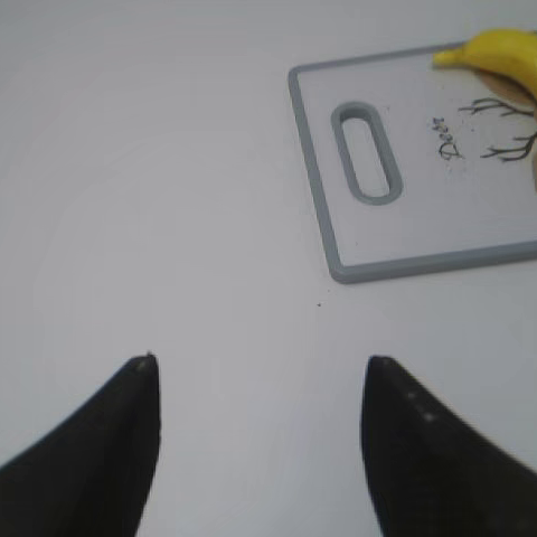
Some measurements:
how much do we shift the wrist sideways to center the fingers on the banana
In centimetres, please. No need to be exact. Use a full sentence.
The off-center distance of the banana from the gripper centerline is 21 centimeters to the right.
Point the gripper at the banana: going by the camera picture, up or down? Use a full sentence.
Pointing the TCP at the banana means moving it in the image up.
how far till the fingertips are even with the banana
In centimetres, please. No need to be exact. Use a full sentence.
The along-axis distance from the fingertips to the banana works out to 37 centimeters.
